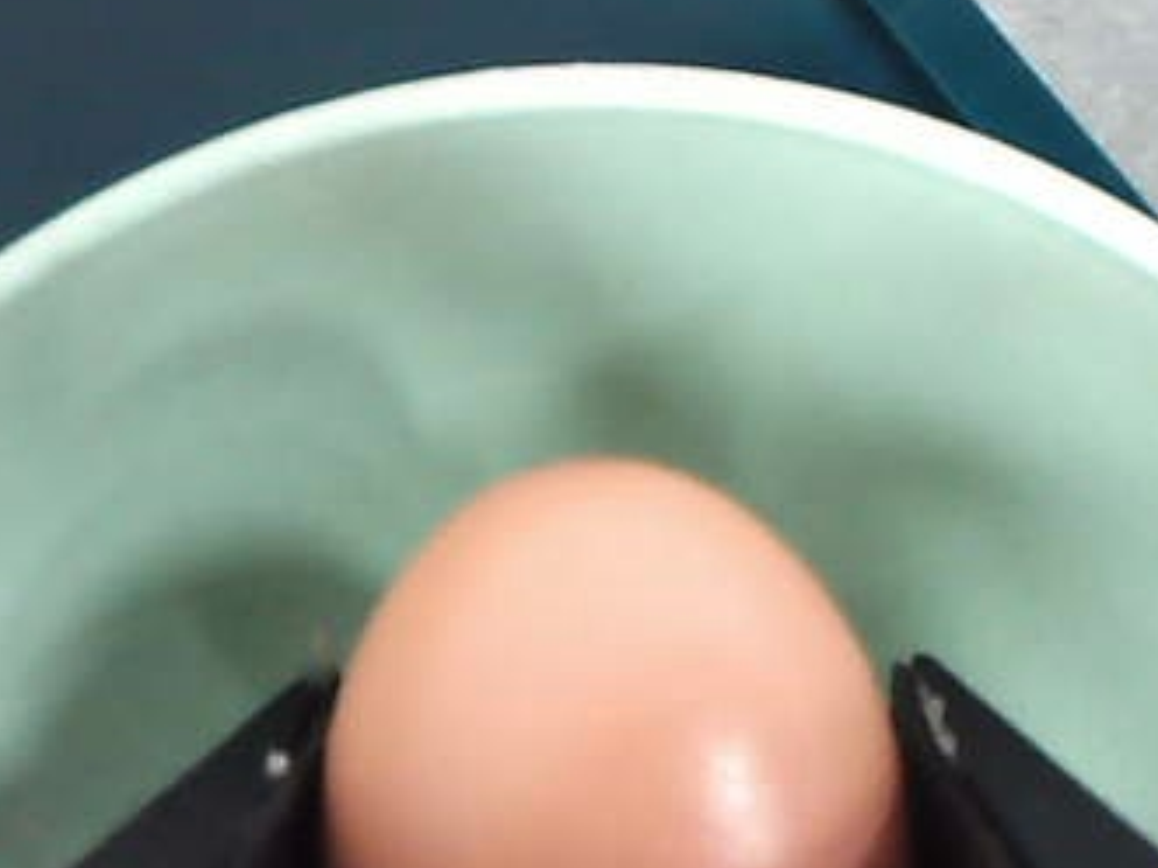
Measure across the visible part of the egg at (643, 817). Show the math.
Physical size ≈ 3.9 cm
Endpoints: (327, 817), (904, 817)
Size in pixels = 904 - 327 = 577 px
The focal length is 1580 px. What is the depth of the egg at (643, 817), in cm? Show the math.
Distance = focal length · physical size / size in pixels = 1580 · 3.9 / 577 = 10.7 cm
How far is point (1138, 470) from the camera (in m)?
0.13
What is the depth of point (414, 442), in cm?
14.2
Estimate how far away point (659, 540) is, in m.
0.11
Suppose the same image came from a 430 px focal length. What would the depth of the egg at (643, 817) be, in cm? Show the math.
Distance = focal length · physical size / size in pixels = 430 · 3.9 / 577 = 2.9 cm
